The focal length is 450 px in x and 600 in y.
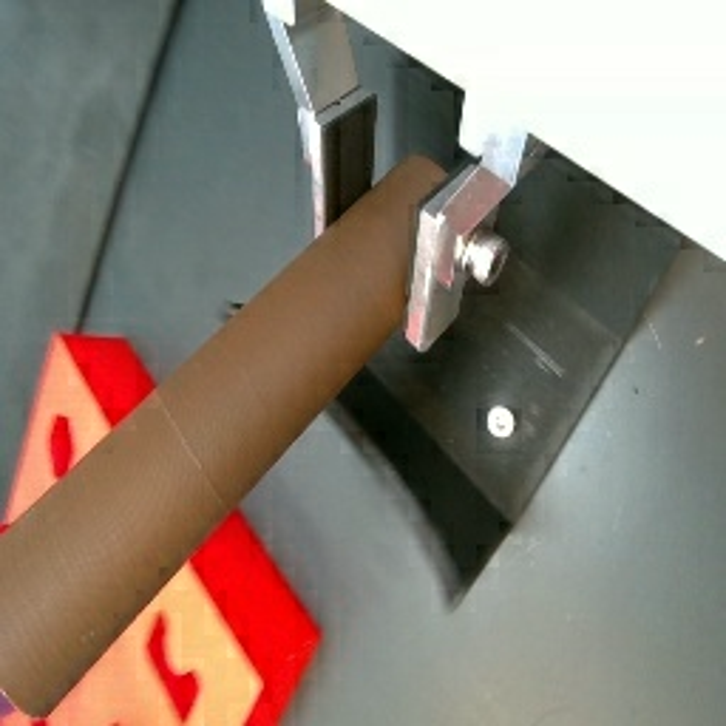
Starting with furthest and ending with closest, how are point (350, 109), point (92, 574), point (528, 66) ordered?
point (350, 109) → point (92, 574) → point (528, 66)

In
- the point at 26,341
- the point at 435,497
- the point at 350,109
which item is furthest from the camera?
the point at 26,341

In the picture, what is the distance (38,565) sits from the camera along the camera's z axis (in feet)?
0.32

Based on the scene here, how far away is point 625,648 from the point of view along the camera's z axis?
170 mm

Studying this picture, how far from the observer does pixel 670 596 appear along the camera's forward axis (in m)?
0.16

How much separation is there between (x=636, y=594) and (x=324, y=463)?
0.486 ft

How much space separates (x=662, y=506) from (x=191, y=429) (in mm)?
167

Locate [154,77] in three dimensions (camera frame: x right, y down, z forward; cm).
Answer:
(-14.8, -16.1, 32.6)

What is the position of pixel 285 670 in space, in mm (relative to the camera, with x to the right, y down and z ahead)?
(-35, 115, 221)

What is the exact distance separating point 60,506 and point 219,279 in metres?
0.20

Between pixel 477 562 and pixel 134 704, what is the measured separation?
0.713 feet

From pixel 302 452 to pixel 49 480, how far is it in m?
0.19

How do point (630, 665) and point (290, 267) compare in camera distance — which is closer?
point (290, 267)

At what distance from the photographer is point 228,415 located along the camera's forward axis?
11.6 cm

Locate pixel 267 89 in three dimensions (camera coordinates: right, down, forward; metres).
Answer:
(-0.053, -0.127, 0.270)

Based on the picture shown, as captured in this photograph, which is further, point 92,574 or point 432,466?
point 432,466

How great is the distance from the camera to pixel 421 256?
120mm

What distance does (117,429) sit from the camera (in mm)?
115

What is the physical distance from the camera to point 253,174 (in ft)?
0.90

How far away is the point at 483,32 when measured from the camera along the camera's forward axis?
7.5 cm

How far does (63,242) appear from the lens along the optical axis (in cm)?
34.6

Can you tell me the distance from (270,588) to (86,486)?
159 mm

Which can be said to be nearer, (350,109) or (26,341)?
(350,109)
